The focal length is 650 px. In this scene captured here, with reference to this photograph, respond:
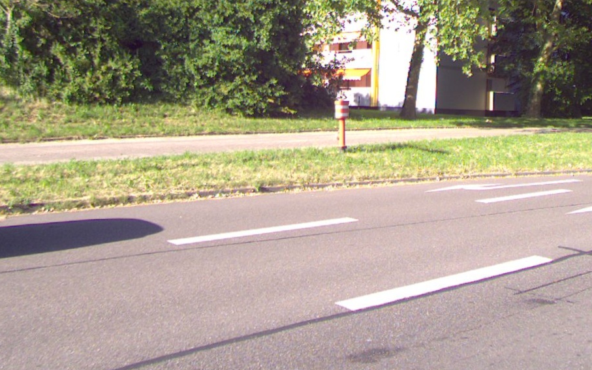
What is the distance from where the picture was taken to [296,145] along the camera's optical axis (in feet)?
50.4

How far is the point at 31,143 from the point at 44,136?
73cm

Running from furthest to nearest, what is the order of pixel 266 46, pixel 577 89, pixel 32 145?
pixel 577 89 → pixel 266 46 → pixel 32 145

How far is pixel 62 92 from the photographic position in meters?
18.9

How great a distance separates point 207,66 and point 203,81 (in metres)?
0.52

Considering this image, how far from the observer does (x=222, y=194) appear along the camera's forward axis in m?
11.3

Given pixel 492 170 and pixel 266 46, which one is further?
pixel 266 46

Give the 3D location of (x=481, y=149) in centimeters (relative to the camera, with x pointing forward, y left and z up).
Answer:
(1715, -492, 92)

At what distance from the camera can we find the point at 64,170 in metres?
11.5

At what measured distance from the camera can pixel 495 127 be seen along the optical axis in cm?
2433

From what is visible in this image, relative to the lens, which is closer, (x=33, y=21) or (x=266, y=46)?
(x=33, y=21)

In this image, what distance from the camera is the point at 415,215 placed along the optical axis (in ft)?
31.3

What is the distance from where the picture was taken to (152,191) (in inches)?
420

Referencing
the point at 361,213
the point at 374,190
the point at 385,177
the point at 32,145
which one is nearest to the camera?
the point at 361,213

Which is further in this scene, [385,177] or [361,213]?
[385,177]

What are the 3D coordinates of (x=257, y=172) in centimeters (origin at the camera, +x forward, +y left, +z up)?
(1238, 73, 24)

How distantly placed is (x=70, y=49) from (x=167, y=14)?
3.46 metres

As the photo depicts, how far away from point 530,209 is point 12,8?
15532 mm

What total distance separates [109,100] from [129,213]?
11.5 metres

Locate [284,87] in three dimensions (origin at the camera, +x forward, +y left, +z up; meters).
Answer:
(24.08, 0.43, 3.51)

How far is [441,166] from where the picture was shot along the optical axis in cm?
1479

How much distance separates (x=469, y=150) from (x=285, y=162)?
5.89 meters

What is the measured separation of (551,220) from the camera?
9.37 meters
